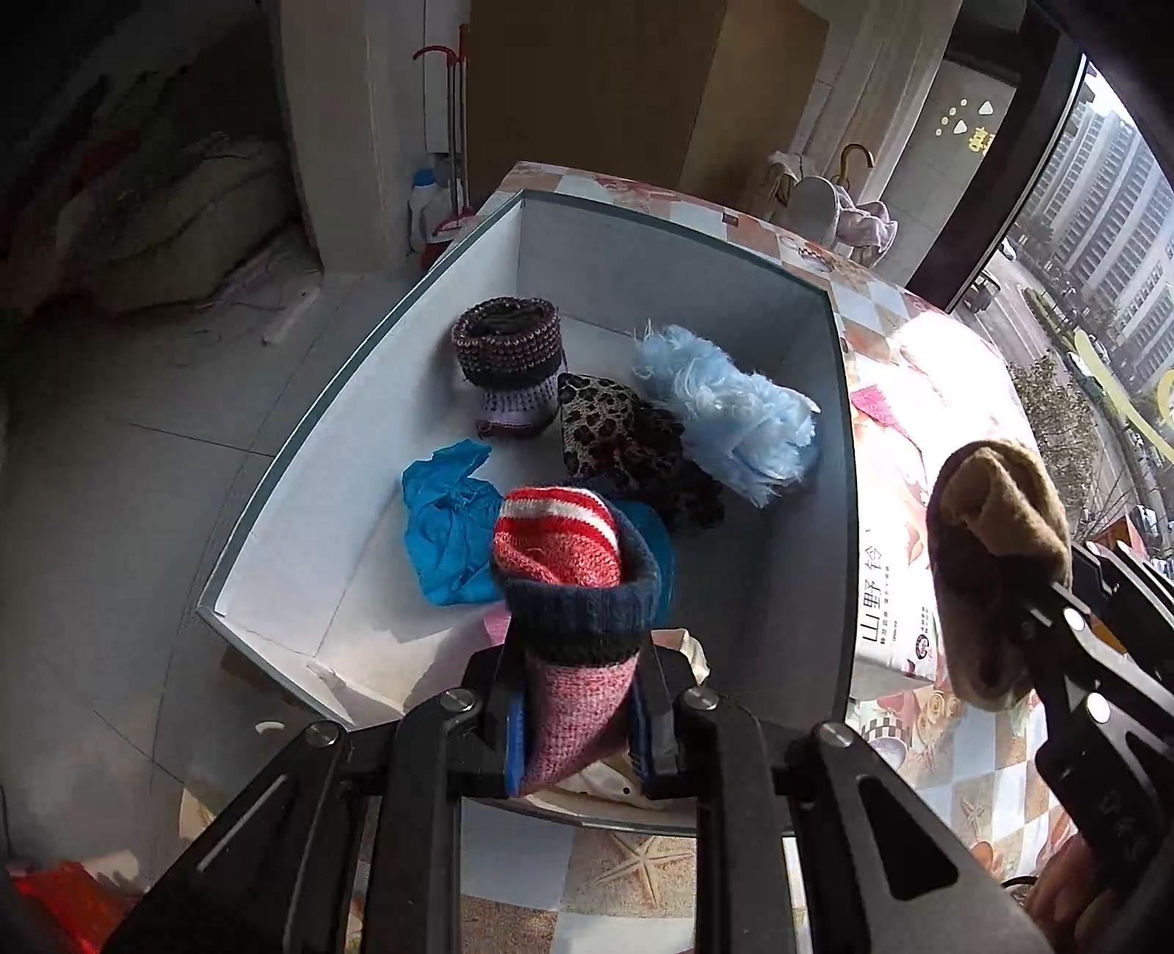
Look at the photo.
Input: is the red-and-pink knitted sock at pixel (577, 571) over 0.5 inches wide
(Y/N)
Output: Y
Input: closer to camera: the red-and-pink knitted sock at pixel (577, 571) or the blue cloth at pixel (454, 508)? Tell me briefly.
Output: The red-and-pink knitted sock is the nearer one.
